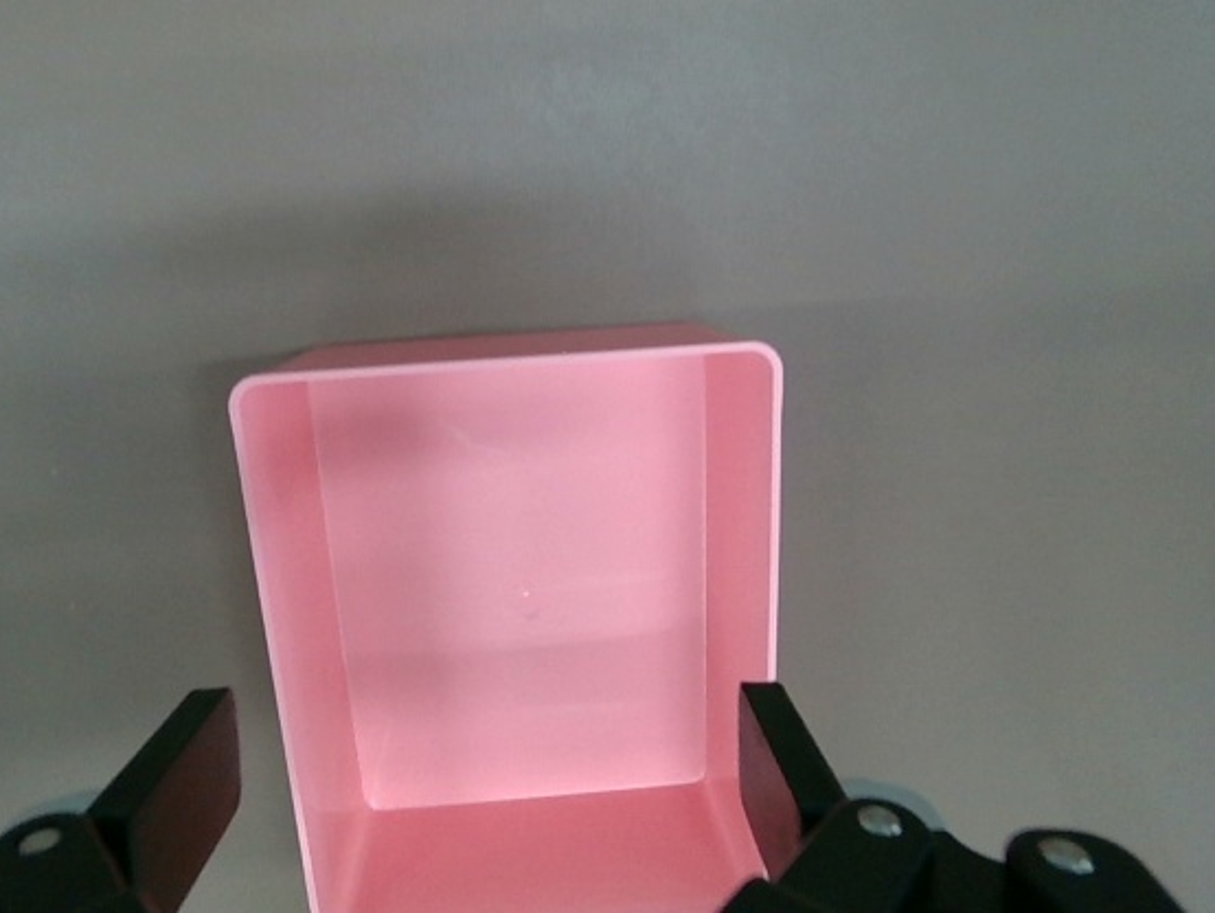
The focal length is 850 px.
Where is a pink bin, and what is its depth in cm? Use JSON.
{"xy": [518, 530], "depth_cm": 48.9}
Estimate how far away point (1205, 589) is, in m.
0.524
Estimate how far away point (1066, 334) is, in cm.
47.4
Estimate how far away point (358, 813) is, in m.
0.518
